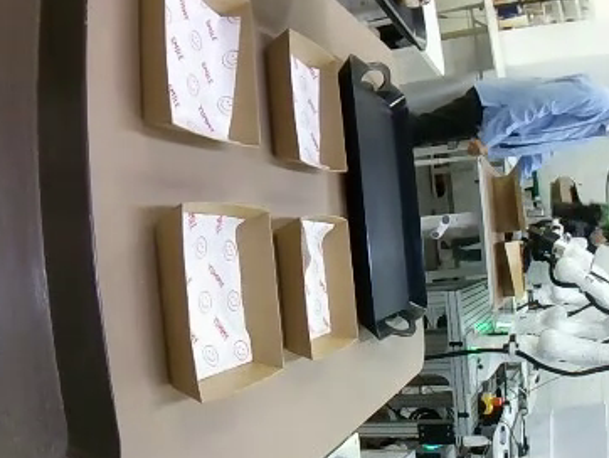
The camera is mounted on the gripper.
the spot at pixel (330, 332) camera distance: 71 cm
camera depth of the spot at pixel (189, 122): 50 cm
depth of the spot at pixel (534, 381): 289 cm
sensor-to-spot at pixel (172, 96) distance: 48 cm
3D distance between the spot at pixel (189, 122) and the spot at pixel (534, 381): 284 cm
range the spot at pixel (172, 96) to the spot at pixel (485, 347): 222 cm
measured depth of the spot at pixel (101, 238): 40 cm
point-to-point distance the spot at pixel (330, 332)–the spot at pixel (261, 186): 20 cm
